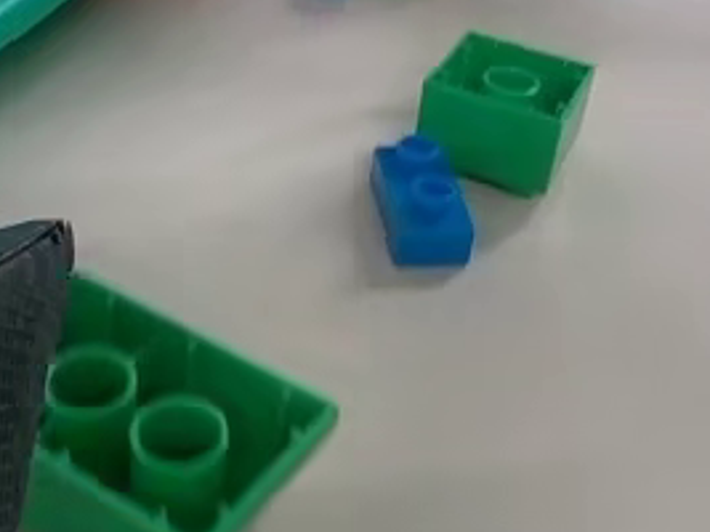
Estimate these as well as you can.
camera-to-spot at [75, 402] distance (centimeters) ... 15.4
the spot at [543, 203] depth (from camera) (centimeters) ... 24.0
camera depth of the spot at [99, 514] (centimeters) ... 13.5
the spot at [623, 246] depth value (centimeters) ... 23.0
